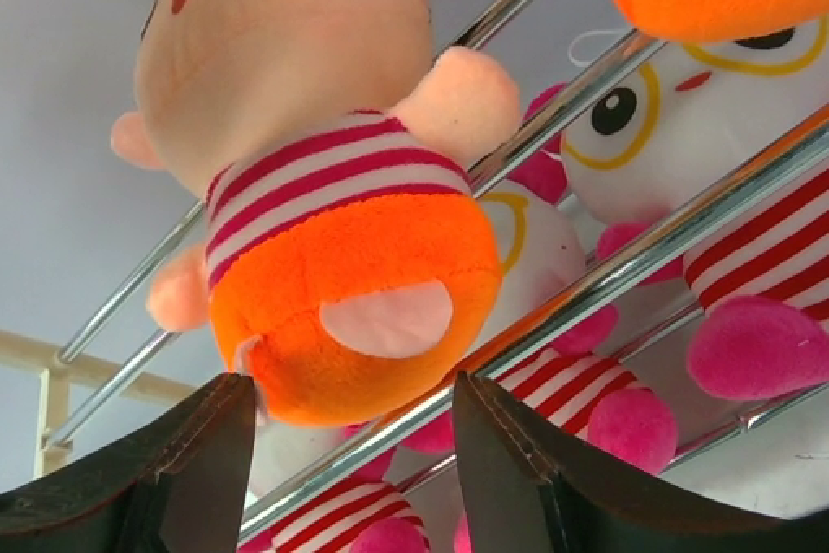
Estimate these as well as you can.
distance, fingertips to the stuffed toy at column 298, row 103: 7 cm
